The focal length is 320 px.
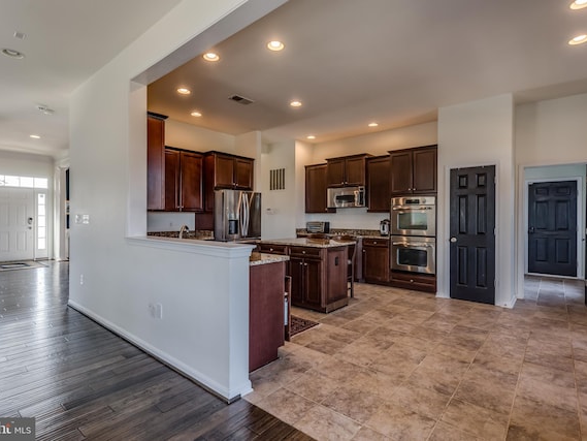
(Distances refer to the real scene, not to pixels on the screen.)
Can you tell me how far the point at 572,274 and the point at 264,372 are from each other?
285 inches

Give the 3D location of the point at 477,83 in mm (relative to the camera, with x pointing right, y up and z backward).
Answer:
(2365, 1768, -4148)

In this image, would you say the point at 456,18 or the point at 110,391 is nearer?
the point at 110,391

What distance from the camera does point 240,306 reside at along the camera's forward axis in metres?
2.30

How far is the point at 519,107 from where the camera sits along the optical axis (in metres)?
5.01

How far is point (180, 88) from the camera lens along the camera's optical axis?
4271 millimetres

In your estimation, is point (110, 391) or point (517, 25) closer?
point (110, 391)

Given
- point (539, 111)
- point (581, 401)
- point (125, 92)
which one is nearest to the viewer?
point (581, 401)

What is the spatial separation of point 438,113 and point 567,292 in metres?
3.71

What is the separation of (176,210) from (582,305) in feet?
20.7

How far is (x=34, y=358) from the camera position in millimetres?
2820

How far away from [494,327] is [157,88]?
5.10m

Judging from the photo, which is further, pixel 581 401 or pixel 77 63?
pixel 77 63

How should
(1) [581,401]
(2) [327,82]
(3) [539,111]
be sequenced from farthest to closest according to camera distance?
(3) [539,111]
(2) [327,82]
(1) [581,401]

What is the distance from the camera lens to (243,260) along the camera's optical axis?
7.58 feet

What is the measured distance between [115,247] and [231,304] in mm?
1943

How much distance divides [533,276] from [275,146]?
20.9 ft

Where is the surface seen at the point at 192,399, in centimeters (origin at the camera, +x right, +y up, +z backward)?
(-70, -123, -222)

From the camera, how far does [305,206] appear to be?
7.53 meters

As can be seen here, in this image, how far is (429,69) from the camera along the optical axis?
3743 millimetres

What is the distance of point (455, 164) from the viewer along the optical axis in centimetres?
500

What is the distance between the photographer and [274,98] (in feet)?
15.3

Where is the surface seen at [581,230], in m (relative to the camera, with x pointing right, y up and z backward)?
(5.80, -0.21, -6.49)
